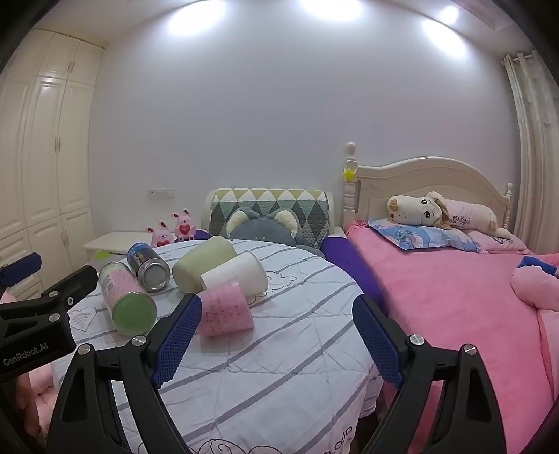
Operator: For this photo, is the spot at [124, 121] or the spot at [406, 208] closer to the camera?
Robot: spot at [406, 208]
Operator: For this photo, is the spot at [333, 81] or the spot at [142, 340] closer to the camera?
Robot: spot at [142, 340]
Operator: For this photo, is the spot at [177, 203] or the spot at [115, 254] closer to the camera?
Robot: spot at [115, 254]
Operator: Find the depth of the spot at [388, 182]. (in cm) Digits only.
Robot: 118.5
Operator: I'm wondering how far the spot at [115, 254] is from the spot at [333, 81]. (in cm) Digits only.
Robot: 177.7
